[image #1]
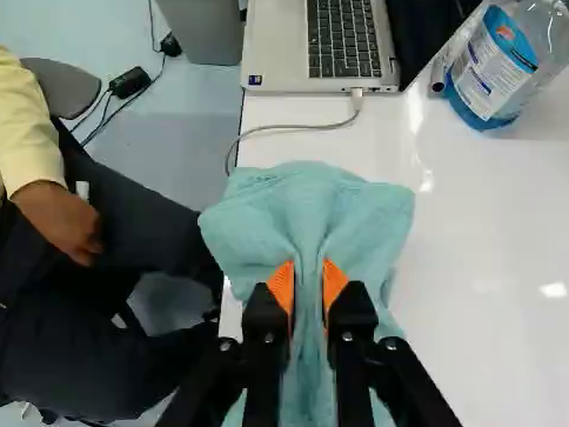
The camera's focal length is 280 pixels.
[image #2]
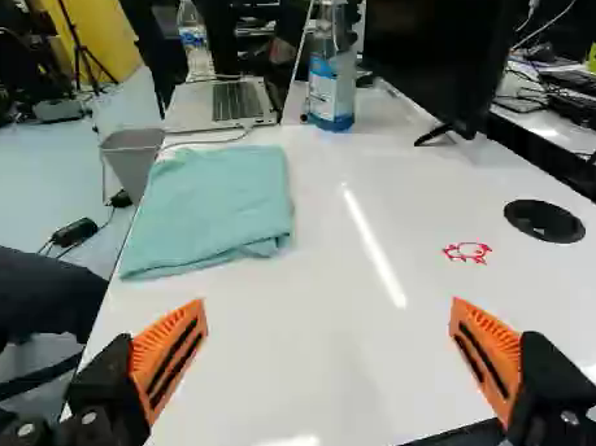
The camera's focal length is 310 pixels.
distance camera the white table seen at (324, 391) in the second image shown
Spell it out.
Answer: twenty-one centimetres
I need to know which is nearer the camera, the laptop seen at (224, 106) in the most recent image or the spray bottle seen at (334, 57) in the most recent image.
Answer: the spray bottle
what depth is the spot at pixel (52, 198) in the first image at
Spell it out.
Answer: forty-two centimetres
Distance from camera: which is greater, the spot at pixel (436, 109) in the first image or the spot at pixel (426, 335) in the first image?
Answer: the spot at pixel (436, 109) in the first image
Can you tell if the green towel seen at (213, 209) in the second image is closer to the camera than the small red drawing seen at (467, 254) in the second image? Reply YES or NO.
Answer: NO
